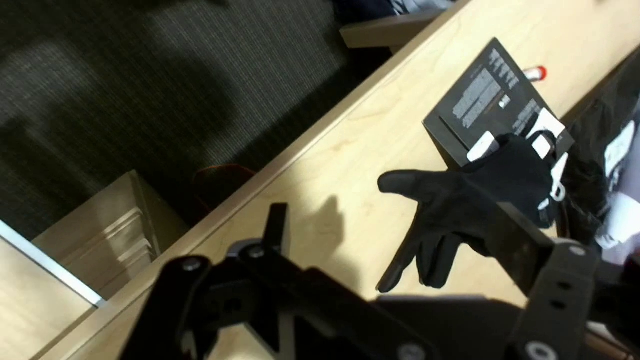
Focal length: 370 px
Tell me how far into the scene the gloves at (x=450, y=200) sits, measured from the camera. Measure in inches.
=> 15.0 inches.
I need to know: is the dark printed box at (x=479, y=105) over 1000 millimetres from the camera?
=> No.
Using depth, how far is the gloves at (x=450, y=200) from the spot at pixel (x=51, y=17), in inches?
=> 36.5 inches.
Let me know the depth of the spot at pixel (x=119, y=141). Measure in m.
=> 0.938 metres.
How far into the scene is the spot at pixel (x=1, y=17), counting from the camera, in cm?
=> 77.0 centimetres.
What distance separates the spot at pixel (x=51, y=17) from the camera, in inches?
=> 31.9 inches.
